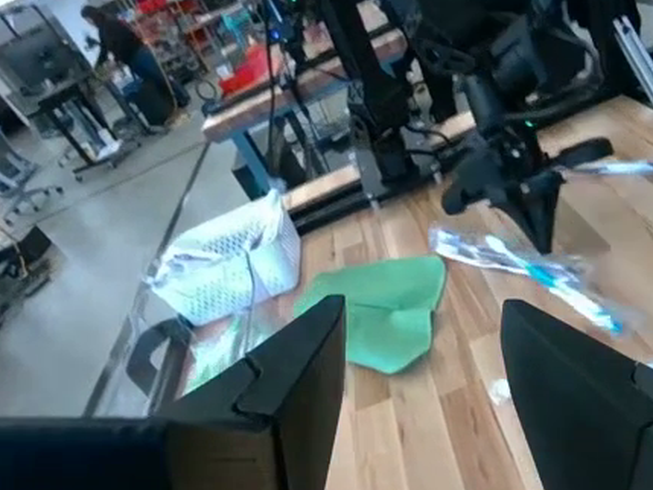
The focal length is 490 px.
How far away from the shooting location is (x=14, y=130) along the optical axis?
5122mm

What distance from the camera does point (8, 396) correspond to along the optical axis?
2.684m

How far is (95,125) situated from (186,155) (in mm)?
1263

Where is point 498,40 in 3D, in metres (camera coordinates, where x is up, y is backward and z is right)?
(0.201, -0.465, 0.169)

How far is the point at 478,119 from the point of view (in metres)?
0.493

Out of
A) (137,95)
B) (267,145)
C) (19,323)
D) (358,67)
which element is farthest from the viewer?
(137,95)

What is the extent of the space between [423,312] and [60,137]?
18.272 ft

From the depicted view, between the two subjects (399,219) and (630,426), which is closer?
(630,426)

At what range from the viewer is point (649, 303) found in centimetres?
41.2

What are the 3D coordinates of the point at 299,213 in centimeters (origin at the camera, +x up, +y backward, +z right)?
(5.3, -83.7, -4.3)

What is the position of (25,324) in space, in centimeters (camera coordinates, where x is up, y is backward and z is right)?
(-50.2, -331.2, -188.2)

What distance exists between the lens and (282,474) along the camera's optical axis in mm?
63

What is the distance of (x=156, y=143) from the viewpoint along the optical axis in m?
5.343

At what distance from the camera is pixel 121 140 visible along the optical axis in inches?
209.53

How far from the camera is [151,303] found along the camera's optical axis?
0.717 m

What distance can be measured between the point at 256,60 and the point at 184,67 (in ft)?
12.104

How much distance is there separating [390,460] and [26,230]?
4503 mm

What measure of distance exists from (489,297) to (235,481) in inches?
19.78

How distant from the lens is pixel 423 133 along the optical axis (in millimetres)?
786

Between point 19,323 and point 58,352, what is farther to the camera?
point 19,323

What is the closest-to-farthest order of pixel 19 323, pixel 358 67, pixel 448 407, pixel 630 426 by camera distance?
pixel 630 426 → pixel 448 407 → pixel 358 67 → pixel 19 323

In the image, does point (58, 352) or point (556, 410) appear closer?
point (556, 410)

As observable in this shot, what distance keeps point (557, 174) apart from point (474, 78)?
12.8 cm
